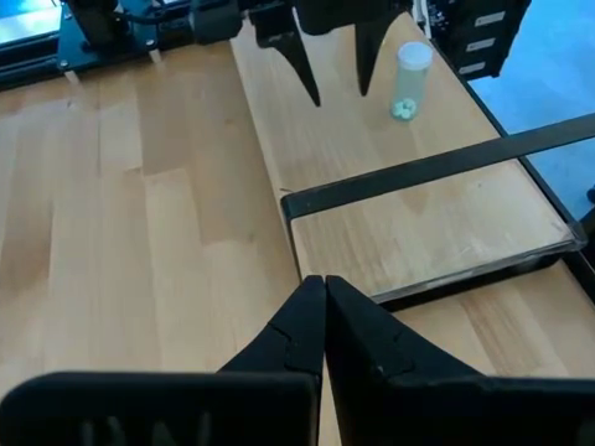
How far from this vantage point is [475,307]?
312mm

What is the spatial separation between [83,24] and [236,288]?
37.9cm

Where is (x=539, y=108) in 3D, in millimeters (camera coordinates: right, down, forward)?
(918, -435, 1536)

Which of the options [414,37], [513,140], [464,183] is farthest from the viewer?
[414,37]

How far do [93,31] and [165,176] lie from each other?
22.7cm

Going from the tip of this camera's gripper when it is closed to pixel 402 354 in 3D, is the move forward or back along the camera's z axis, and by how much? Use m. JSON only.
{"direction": "back", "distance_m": 0.045}

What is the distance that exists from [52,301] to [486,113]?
416 mm

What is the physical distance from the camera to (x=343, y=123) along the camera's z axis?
363mm

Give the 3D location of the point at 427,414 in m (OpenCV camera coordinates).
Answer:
(0.014, 0.021, 0.045)

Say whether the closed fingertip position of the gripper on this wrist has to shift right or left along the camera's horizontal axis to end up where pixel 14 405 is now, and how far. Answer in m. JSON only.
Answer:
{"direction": "left", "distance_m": 0.032}

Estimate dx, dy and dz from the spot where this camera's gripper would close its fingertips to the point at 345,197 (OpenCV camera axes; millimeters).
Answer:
(11, -30, 48)

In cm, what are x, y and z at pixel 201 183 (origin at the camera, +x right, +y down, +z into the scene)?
(-9.5, -3.9, 39.6)

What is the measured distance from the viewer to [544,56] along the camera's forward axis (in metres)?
1.695

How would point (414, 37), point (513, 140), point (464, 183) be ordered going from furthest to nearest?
point (414, 37), point (464, 183), point (513, 140)

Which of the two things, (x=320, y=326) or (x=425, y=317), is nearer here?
(x=320, y=326)

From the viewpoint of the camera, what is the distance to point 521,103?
5.099 feet

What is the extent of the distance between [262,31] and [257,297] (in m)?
0.199

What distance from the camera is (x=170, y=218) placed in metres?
0.376

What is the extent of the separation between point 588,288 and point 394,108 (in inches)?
8.33

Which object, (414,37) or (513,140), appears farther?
(414,37)

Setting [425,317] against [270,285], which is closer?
[425,317]

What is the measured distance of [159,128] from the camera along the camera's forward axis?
443 millimetres

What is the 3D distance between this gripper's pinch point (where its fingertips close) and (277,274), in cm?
23.1

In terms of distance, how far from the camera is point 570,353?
11.40 inches

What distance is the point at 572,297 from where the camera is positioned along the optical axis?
312mm

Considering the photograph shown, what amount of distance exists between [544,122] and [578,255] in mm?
1425

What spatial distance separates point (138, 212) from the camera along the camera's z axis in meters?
0.383
